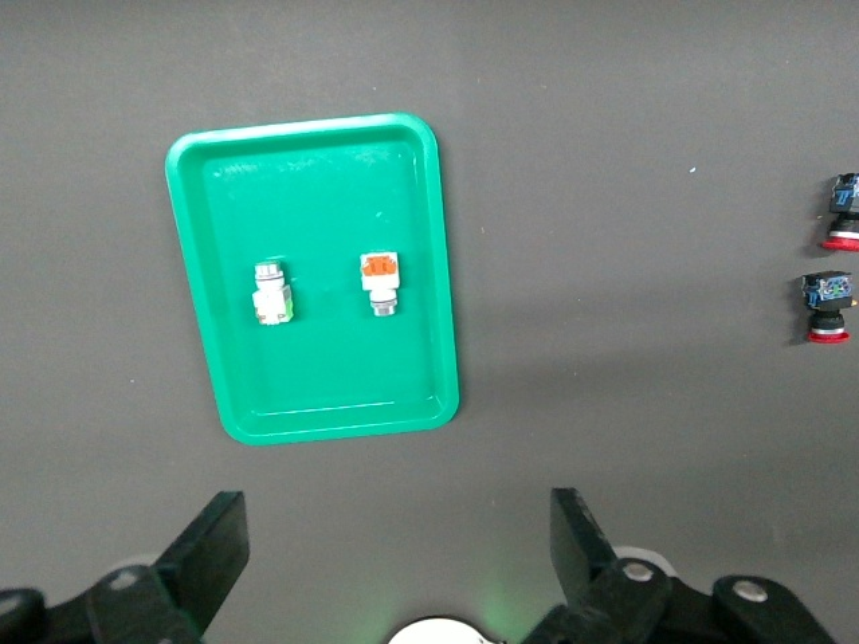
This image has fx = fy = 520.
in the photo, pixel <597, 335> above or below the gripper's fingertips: above
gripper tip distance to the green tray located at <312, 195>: 0.436 meters
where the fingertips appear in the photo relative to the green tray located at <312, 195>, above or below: below
